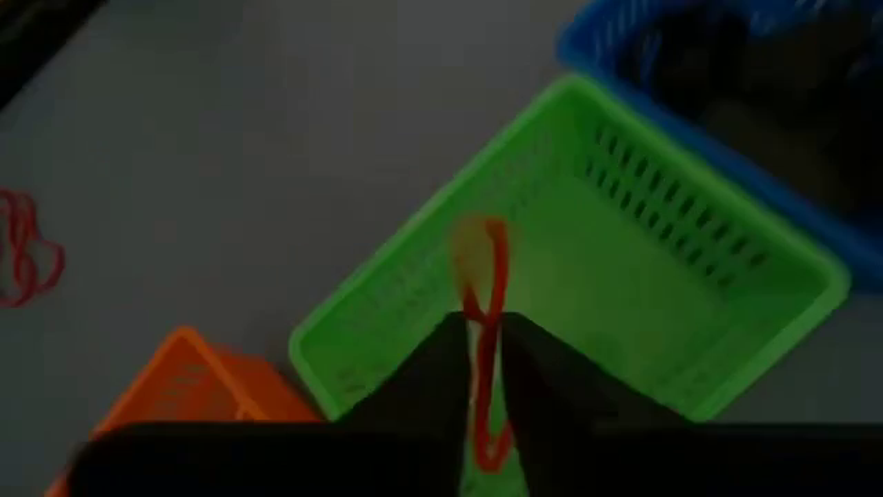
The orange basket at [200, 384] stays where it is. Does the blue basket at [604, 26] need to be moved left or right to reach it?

left

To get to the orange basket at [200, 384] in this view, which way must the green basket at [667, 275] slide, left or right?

left

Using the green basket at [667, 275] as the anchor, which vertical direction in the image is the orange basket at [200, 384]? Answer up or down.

down

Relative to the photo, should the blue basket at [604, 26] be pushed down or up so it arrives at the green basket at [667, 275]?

down

